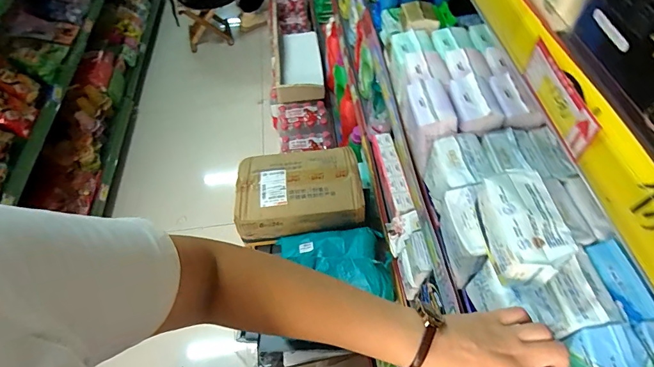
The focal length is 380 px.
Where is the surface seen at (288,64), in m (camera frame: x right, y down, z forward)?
(-0.219, -0.686, 2.184)

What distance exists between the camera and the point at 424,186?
0.636 m

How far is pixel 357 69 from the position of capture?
1.396 metres

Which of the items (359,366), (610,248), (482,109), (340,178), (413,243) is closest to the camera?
(610,248)

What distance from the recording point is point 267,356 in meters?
1.045

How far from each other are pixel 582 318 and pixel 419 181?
1.010 ft

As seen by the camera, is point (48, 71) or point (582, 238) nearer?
point (582, 238)

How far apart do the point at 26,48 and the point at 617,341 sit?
2.066m

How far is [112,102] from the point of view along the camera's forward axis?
2020mm

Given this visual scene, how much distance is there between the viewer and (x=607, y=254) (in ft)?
1.487

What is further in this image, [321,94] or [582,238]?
[321,94]

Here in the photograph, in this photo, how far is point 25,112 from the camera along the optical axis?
4.783 feet

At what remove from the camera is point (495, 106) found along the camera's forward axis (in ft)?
1.843

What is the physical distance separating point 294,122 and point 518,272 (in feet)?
5.001

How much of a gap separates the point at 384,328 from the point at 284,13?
2.427m

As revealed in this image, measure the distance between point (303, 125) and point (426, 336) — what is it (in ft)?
5.076

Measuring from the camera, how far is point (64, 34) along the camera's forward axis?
1815mm

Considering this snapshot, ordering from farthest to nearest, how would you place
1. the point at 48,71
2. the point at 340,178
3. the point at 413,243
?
the point at 48,71 → the point at 340,178 → the point at 413,243

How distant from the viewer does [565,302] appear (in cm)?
42.5

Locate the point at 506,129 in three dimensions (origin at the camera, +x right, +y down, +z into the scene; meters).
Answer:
(0.270, -0.081, 0.571)

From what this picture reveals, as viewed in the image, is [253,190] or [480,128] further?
[253,190]

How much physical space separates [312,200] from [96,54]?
1633 mm

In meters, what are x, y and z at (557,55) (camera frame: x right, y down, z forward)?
(0.157, -0.087, 0.259)
